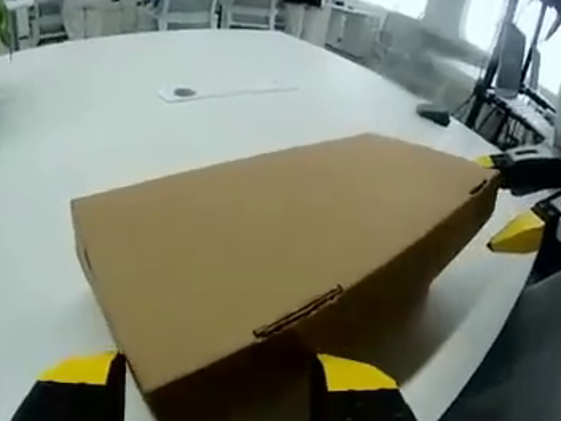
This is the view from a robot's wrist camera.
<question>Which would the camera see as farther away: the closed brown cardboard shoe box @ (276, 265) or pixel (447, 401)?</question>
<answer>Pixel (447, 401) is further.</answer>
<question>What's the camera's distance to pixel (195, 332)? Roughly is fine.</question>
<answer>It's roughly 10 centimeters from the lens.</answer>
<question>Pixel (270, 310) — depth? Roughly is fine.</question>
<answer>It's roughly 10 centimeters from the lens.</answer>
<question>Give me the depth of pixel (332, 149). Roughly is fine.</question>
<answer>About 24 centimeters.</answer>
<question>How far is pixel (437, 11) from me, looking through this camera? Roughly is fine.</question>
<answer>Roughly 363 centimeters.</answer>
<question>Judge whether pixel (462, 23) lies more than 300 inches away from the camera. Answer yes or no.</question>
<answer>No.</answer>
